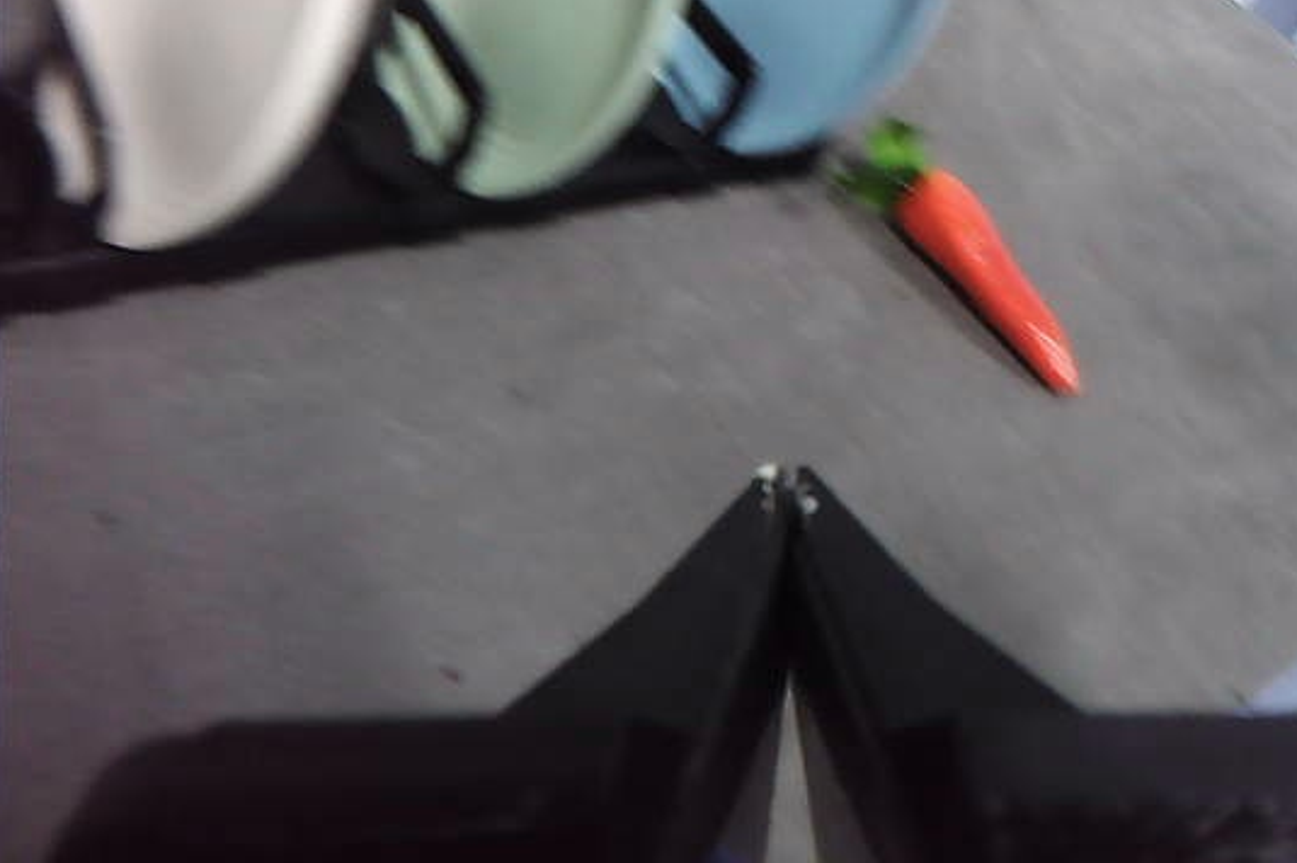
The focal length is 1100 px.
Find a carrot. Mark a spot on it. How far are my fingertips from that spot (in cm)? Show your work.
Where the fingertips would meet: at (785, 504), depth ≈ 13.3 cm
Carrot: at (944, 219), depth ≈ 57.8 cm
Forward = object depth − fingertip depth = 57.8 − 13.3 = 44.5 cm
Right of the fingertips ≈ 8.3 cm
Down from the fingertips ≈ -6.0 cm
Total distance = √(forward² + right² + down²) = √(44.5² + 8.3² + (-6.0)²) = 45.7 cm
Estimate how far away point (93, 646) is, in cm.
33.0
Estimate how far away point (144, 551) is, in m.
0.355
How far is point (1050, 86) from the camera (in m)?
0.784
